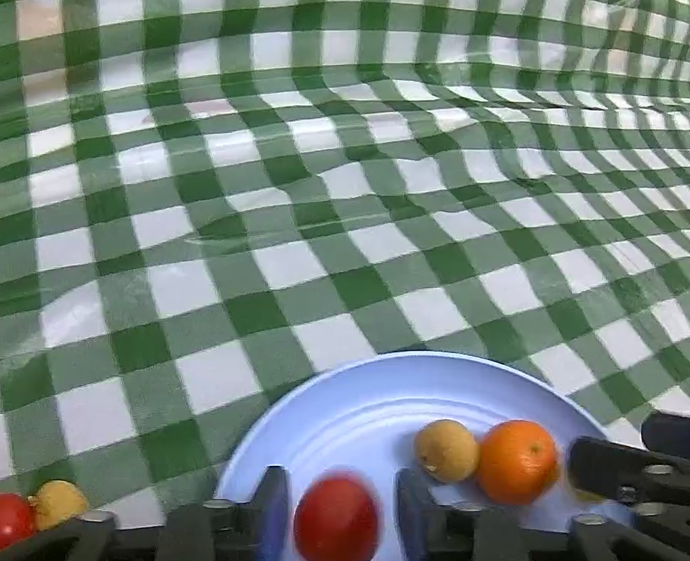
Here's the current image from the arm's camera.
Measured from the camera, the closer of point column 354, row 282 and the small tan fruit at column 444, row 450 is the small tan fruit at column 444, row 450.
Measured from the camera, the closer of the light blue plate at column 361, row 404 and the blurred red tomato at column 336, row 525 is the blurred red tomato.
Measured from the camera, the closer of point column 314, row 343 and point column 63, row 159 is point column 314, row 343.
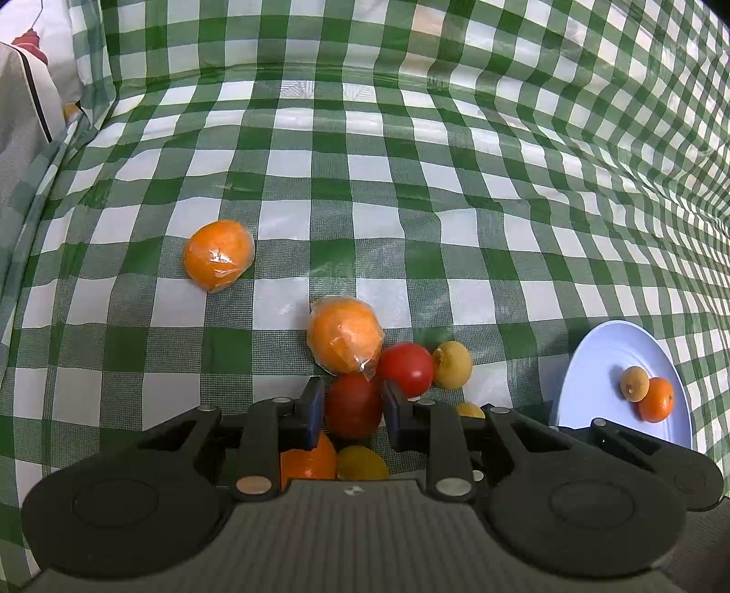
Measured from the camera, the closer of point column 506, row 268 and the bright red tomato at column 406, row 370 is the bright red tomato at column 406, row 370.
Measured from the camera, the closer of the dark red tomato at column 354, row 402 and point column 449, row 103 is the dark red tomato at column 354, row 402.
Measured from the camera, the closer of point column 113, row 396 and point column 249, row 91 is point column 113, row 396.
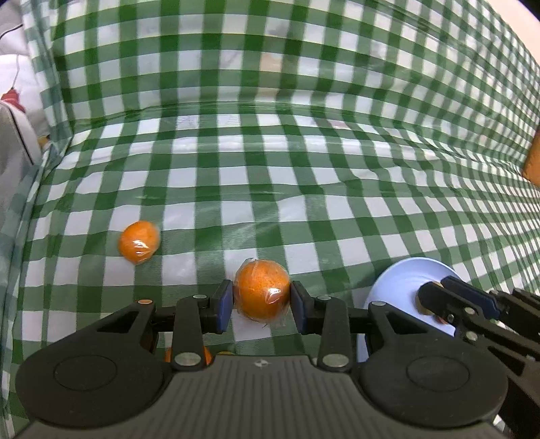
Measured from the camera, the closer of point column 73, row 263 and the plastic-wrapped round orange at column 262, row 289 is the plastic-wrapped round orange at column 262, row 289.
